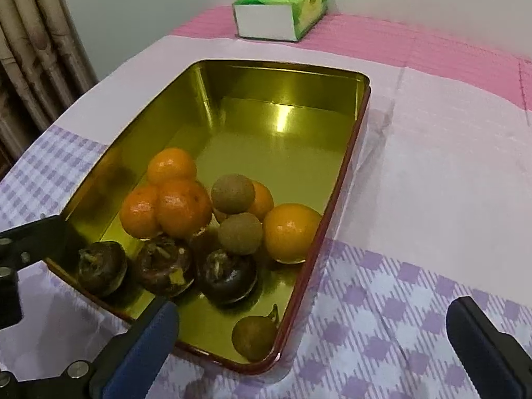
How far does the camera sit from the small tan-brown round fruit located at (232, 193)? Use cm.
17.4

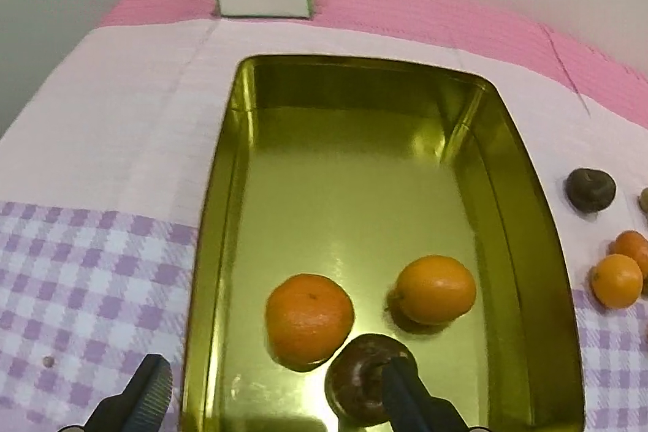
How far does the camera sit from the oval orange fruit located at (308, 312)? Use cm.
15.8

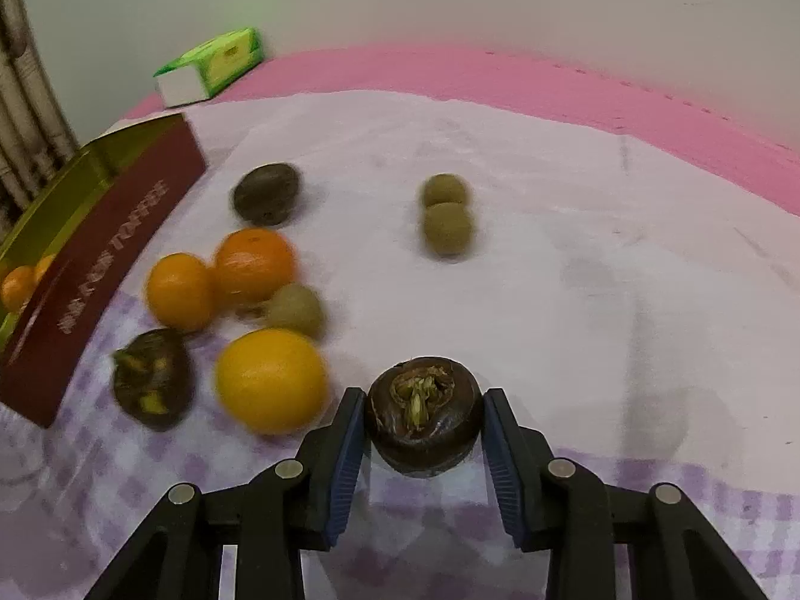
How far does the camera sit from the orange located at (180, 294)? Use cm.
13.1

